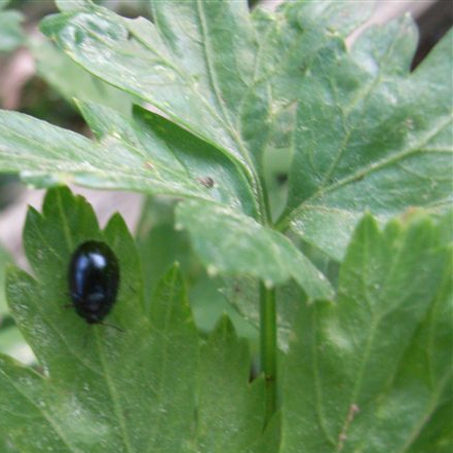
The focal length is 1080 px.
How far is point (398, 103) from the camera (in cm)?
10.0
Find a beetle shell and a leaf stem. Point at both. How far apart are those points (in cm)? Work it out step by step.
Beetle shell: at (93, 280), depth: about 9.4 cm
Leaf stem: at (268, 344), depth: about 10.0 cm
Offset in the image plane: about 1.7 cm
Depth offset = 10.0 - 9.4 = 0.6 cm
Straight-line distance = sqrt(offset in the image plane^2 + depth offset^2) = sqrt(1.7^2 + 0.6^2) = 1.8 cm
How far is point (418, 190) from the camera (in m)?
0.097
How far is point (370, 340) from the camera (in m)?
0.087
